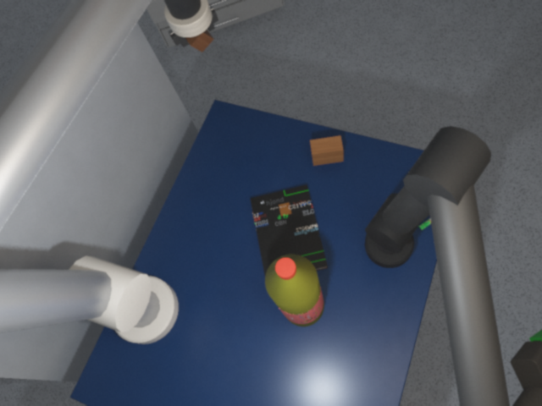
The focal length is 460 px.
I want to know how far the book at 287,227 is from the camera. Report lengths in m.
1.025 meters from the camera.
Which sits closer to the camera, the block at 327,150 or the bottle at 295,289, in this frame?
The bottle is in front.
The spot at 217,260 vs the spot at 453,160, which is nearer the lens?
The spot at 453,160 is nearer.
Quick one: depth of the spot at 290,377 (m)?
0.917 meters from the camera.
